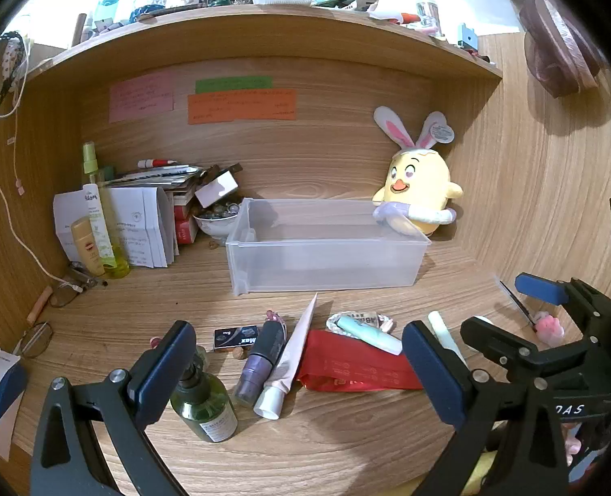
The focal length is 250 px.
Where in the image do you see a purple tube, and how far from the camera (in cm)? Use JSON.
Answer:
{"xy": [259, 363], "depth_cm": 19.3}

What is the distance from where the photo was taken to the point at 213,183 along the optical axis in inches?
15.16

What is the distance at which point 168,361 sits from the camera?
7.3 cm

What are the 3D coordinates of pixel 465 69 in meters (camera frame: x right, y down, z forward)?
(0.290, -0.323, 0.291)

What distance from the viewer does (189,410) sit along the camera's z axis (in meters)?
0.114

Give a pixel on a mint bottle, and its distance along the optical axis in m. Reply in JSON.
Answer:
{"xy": [370, 335], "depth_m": 0.223}

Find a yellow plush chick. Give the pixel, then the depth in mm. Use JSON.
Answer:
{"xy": [417, 193], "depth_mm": 422}

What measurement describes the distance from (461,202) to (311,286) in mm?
368

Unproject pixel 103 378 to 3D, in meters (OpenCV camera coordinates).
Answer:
(-0.202, 0.131, 0.162)

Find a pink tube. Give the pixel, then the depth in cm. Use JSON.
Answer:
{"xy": [291, 359], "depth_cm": 19.9}

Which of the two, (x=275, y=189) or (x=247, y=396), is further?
(x=275, y=189)

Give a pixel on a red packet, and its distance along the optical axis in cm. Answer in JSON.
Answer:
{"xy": [356, 369], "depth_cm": 19.5}

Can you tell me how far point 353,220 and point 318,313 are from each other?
22.6 cm

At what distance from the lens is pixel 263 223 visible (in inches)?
16.71

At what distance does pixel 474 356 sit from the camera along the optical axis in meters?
0.214

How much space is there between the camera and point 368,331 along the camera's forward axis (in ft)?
0.739

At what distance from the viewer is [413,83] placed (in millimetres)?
451

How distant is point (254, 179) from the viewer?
0.475 meters

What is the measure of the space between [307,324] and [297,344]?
0.027m

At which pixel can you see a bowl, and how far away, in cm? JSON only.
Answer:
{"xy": [214, 223], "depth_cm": 38.3}

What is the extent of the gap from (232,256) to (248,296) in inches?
2.40

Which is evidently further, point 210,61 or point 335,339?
point 210,61

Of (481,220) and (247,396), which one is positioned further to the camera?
(481,220)
